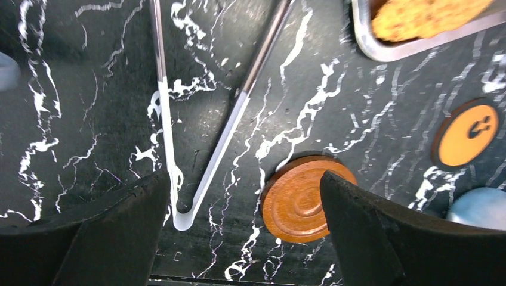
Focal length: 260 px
Question: Suppose the photo fades out column by column, beginning on the right. Is the silver tray near <383, 52> gone before the middle of the picture?
Answer: Yes

Question: After a horizontal flip (left swapped with right), which half of the image would the part of the silver tray near <383, 52> be in, right or left?
Answer: Left

